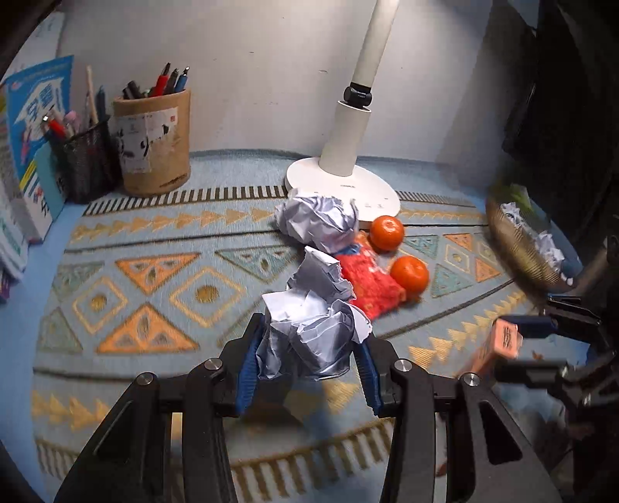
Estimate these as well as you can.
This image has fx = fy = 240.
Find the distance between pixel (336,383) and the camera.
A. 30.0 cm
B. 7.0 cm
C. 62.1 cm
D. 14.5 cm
D.
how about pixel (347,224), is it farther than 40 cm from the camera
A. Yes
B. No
B.
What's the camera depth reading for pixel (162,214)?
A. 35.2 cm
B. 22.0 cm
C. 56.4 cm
B.
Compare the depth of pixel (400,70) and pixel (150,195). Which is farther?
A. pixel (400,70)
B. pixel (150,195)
A.
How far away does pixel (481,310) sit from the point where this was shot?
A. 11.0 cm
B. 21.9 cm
B.
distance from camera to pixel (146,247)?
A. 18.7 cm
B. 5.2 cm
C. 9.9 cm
A.
